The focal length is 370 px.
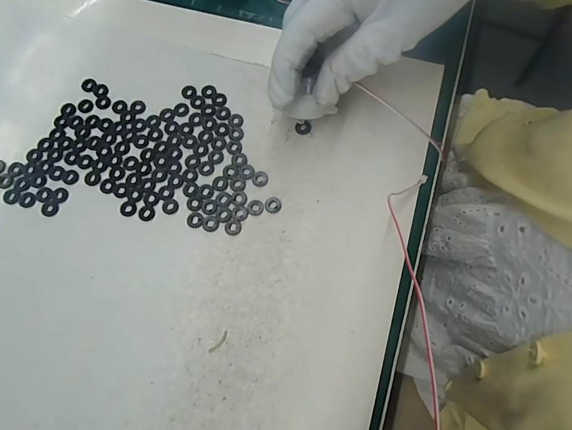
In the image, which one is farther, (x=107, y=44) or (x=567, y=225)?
(x=107, y=44)

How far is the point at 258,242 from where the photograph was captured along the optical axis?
0.234 meters

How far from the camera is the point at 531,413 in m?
0.218

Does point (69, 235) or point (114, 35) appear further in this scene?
point (114, 35)

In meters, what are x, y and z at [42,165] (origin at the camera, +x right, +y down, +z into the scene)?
(-0.167, -0.034, 0.252)

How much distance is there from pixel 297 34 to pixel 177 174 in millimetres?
117

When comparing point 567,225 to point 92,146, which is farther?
point 92,146

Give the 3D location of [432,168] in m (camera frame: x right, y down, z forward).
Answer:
(0.097, -0.031, 0.242)

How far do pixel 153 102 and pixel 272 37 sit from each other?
0.102m

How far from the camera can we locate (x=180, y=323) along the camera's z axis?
0.220 metres

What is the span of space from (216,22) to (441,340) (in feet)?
1.071

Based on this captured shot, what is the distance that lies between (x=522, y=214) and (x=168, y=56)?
0.889ft

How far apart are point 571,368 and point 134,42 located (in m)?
0.349

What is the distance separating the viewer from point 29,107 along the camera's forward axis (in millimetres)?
264

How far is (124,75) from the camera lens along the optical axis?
0.272 meters

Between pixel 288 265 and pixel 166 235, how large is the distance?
8.1 centimetres

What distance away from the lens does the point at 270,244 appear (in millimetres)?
233

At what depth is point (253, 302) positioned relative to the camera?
221 mm

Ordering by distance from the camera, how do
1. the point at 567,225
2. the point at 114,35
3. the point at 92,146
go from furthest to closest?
the point at 114,35 → the point at 92,146 → the point at 567,225

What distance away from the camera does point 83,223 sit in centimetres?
24.1

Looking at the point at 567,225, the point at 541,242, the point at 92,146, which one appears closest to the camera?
the point at 567,225

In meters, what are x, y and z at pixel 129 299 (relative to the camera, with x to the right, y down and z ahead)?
(-0.096, 0.052, 0.224)

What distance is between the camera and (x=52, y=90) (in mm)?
270
